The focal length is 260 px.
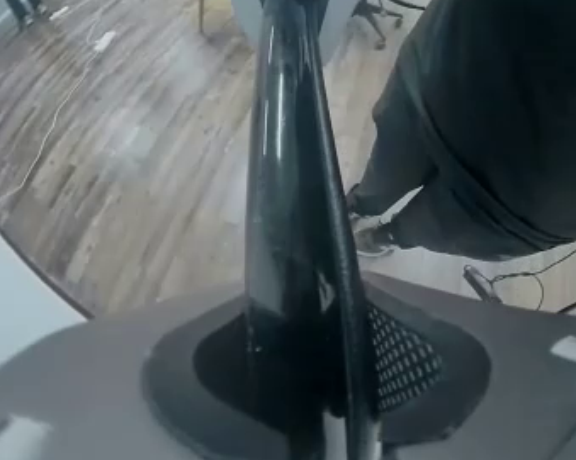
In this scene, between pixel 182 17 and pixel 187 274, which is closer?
pixel 187 274

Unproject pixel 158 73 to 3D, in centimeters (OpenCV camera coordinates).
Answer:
(-83.1, -90.6, 130.7)

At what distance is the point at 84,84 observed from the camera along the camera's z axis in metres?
1.31

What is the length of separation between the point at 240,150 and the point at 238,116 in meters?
0.21

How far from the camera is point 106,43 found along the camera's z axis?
4.603 ft

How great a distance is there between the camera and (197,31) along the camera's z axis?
1.40 meters

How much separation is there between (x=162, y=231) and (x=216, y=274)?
0.30 metres

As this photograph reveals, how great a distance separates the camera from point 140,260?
105.3 centimetres

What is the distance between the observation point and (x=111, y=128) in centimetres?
121.4

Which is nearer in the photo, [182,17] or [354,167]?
[354,167]

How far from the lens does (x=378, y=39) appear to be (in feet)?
4.32

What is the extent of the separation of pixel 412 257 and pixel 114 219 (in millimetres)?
1323

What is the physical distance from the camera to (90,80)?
1.31 meters

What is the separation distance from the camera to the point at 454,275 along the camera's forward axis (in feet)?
3.47

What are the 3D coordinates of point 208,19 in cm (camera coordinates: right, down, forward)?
(-64.1, -149.7, 144.0)

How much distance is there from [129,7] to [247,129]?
74.28 inches

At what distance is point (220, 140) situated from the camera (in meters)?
1.19

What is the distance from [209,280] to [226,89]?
3.265 feet

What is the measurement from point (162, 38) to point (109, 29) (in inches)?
24.49

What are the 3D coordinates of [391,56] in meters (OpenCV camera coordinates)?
(0.658, -1.059, 1.280)

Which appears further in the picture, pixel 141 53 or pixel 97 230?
pixel 141 53
